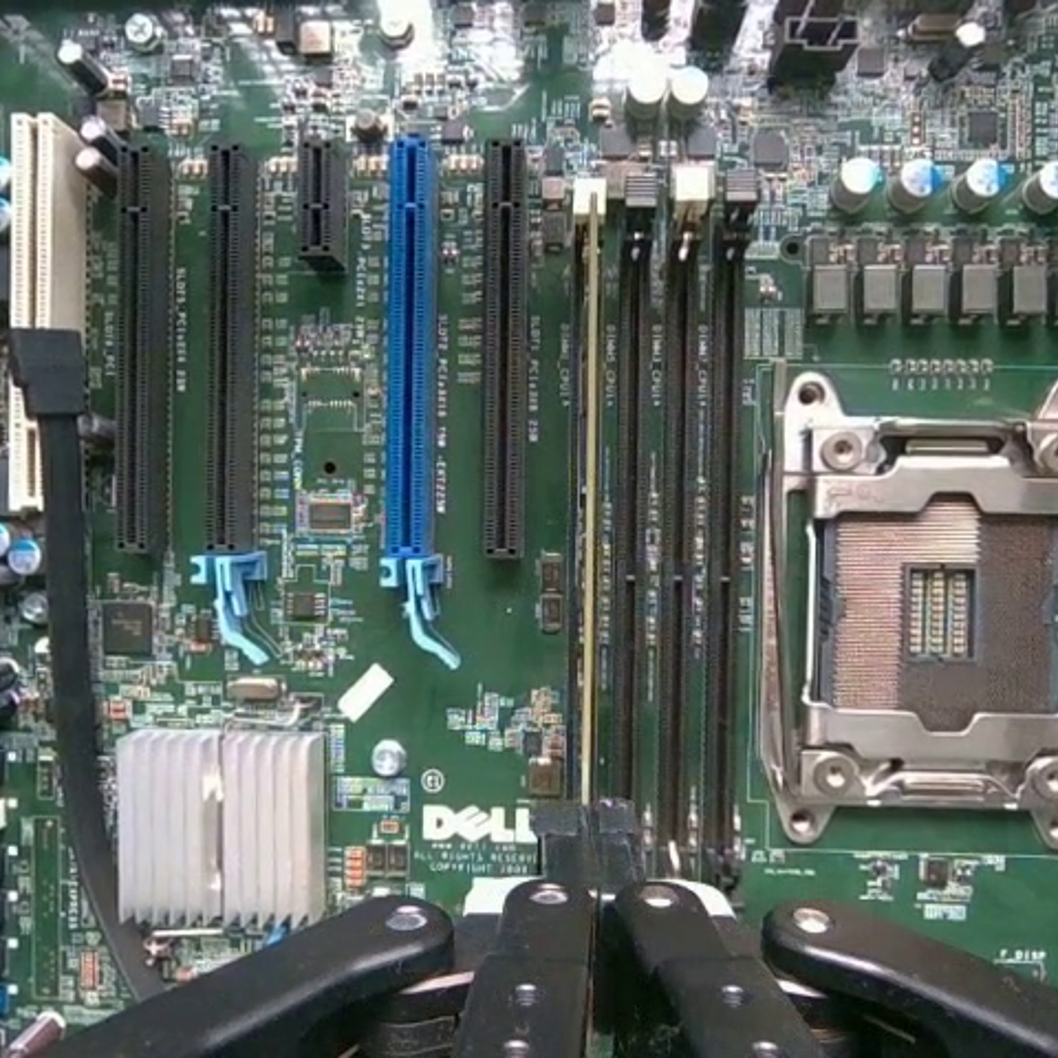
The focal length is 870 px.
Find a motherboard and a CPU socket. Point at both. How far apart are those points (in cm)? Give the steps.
Motherboard: pixel (428, 247), depth ≈ 18.8 cm
CPU socket: pixel (937, 671), depth ≈ 18.8 cm
Gap in the image plane ≈ 14.4 cm
Depth gap = 18.8 - 18.8 = 0.0 cm
Distance = √(gap in the image plane² + depth gap²) = √(14.4² + 0.0²) = 14.4 cm
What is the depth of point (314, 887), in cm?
19.2
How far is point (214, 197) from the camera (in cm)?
19.0
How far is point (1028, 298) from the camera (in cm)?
18.2
